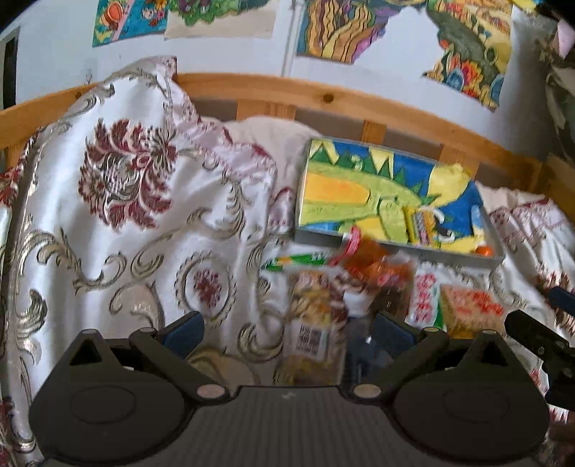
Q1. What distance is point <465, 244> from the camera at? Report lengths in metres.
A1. The camera is 0.379m from point <465, 244>.

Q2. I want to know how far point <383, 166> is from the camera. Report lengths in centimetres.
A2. Maybe 48.4cm.

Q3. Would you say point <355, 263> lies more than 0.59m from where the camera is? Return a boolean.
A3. False

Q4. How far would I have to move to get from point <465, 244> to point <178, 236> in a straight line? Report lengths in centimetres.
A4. 42.7cm

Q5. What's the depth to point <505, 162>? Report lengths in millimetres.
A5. 472mm, roughly.

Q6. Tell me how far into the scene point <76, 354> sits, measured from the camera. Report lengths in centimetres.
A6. Around 6.3cm.

